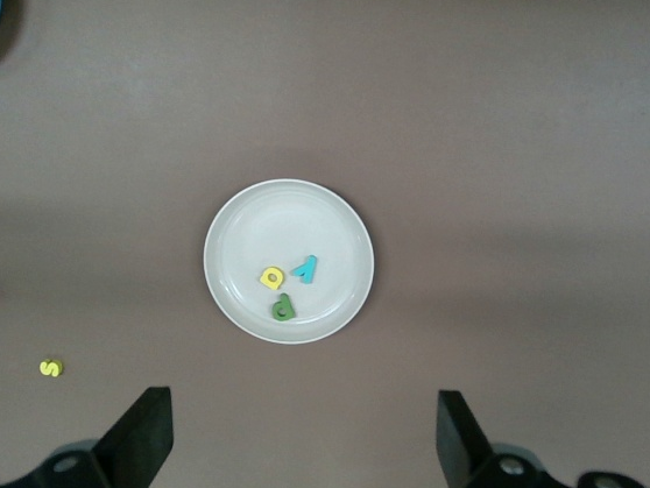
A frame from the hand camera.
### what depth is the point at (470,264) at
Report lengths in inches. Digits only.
21.1

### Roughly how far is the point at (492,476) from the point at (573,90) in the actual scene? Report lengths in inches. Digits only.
20.0

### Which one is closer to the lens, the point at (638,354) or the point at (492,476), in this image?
point at (492,476)

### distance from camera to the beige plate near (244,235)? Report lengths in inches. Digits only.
21.2

